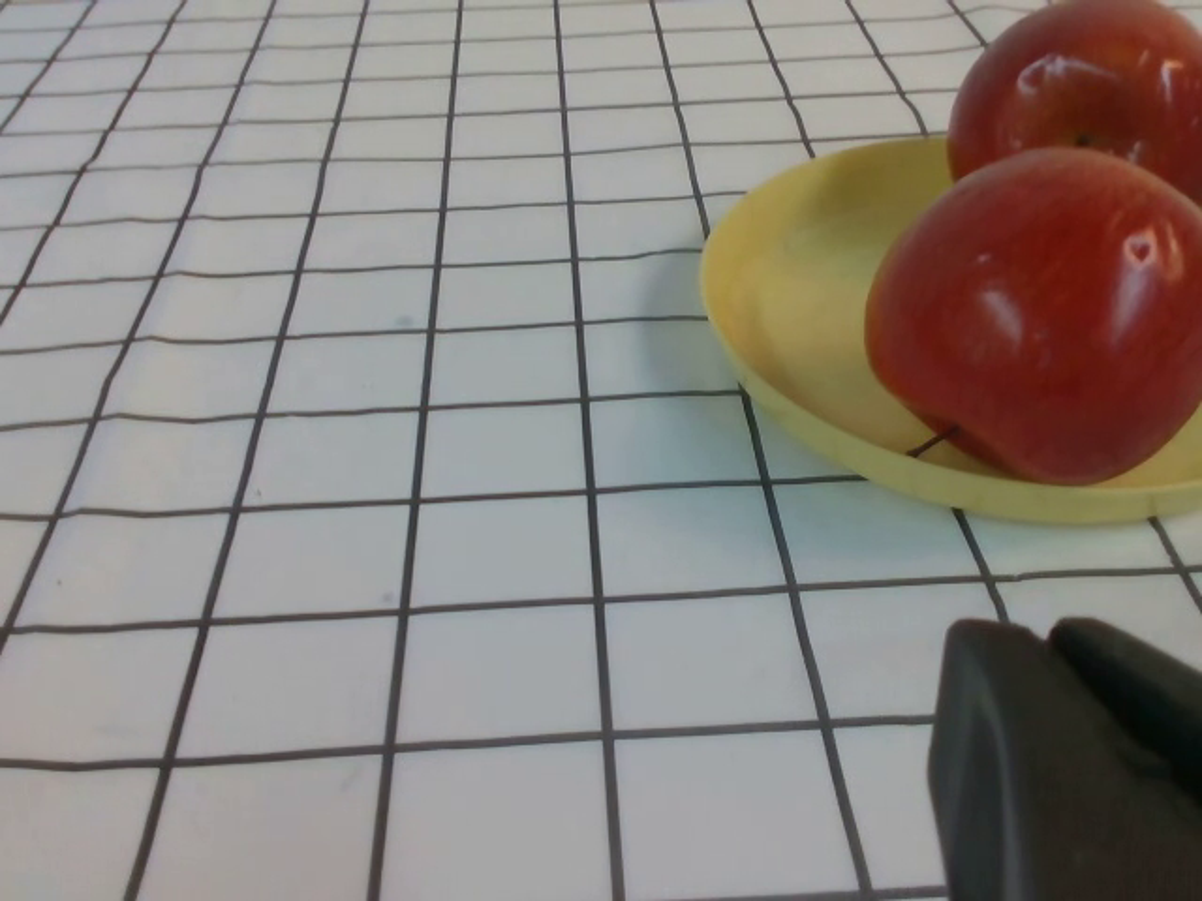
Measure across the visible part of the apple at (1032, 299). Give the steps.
Actual size ≈ 7.6 cm
Edge pixels: (1032, 151), (1032, 479)
Apparent size = 479 - 151 = 328 px
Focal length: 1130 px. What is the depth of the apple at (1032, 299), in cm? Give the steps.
Distance = focal length · actual size / apparent size = 1130 · 7.6 / 328 = 26.2 cm
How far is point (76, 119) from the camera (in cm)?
47.5
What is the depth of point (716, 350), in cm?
34.2
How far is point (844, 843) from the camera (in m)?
0.224
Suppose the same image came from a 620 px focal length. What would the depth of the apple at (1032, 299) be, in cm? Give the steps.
Distance = focal length · actual size / apparent size = 620 · 7.6 / 328 = 14.4 cm
